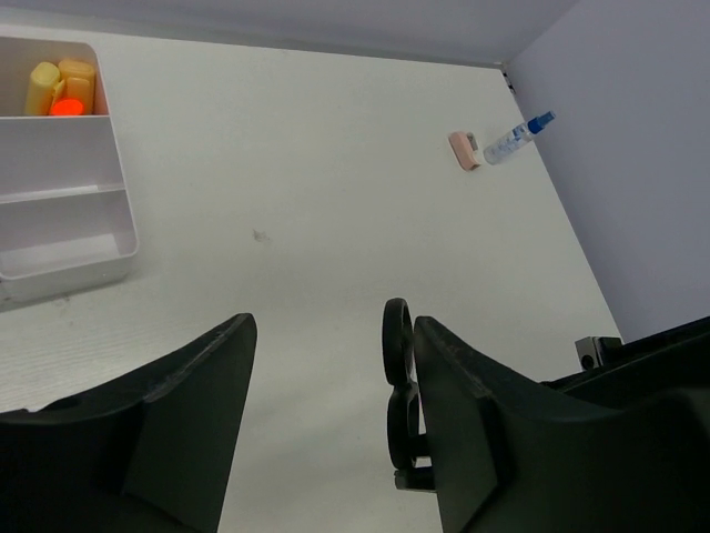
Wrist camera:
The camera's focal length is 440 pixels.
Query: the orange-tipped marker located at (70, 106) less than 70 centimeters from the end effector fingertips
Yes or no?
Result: yes
